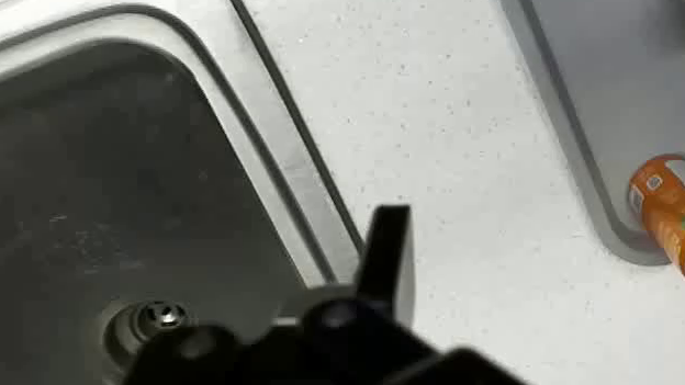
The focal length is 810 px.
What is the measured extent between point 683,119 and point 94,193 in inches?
18.06

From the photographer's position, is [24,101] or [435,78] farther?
[24,101]

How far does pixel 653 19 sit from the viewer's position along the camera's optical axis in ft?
1.69

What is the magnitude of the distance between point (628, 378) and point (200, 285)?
0.37 meters

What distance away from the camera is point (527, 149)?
55.6cm

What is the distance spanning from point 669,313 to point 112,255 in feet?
1.50

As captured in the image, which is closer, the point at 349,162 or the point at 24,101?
the point at 349,162

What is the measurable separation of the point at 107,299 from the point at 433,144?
1.091 feet

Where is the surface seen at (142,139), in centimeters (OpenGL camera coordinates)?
(-15.2, 4.2, -65.9)

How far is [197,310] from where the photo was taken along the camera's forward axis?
732mm

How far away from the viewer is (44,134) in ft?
2.15

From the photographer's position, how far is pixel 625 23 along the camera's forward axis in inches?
20.32

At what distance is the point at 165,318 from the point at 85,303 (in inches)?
2.56

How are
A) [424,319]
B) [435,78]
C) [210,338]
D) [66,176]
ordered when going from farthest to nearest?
[66,176] > [424,319] > [435,78] > [210,338]

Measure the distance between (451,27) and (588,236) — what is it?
19.6 centimetres

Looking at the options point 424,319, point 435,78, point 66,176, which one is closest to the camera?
point 435,78

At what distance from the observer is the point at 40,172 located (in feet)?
2.20

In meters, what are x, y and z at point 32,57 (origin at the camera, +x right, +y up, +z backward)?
(-0.184, 0.083, -0.521)

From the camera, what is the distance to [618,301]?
2.020 ft

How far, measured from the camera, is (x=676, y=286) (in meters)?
0.61

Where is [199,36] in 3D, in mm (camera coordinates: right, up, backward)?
(-86, 96, -511)

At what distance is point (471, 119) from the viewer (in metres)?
0.54
